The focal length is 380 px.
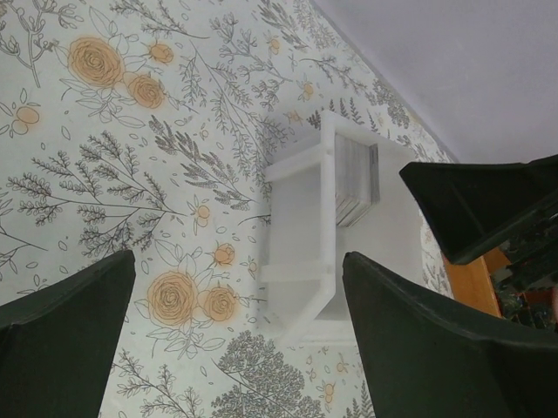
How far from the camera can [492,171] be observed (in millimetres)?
222

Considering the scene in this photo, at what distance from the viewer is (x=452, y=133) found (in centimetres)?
58.3

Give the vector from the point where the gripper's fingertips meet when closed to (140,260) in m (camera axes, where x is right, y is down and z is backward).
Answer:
(-0.082, 0.017, -0.110)

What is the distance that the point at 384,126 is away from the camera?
1.596ft

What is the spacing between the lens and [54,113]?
238 mm

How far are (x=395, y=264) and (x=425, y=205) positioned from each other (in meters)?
0.11

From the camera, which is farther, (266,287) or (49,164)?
(266,287)

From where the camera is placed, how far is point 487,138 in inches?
22.55

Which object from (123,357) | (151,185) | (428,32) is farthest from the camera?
(428,32)

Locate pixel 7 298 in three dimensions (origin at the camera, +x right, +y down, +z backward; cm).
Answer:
(-15.9, 5.2, -20.3)

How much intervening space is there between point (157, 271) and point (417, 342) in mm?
212

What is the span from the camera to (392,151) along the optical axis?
1.143 feet

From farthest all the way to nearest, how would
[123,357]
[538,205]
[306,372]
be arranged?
[306,372] → [123,357] → [538,205]

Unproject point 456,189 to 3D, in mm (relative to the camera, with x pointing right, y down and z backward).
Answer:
(107, -12, -237)

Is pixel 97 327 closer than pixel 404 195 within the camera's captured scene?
Yes

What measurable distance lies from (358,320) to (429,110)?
496mm

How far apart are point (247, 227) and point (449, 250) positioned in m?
0.16

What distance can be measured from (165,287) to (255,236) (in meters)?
0.09

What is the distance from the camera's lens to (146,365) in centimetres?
24.8

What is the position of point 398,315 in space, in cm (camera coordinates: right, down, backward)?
(3.1, 2.8, -10.1)

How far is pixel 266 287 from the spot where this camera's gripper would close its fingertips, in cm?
18.1

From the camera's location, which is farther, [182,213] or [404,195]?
[404,195]

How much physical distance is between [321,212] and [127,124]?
15.7 cm

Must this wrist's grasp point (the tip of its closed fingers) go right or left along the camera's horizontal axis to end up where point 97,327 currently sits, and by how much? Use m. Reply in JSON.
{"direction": "left", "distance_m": 0.039}

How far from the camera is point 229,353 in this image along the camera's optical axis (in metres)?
0.29

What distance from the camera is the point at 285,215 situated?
320 mm

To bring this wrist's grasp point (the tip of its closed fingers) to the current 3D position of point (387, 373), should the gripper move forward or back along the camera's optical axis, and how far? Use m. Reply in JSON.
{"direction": "back", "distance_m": 0.039}
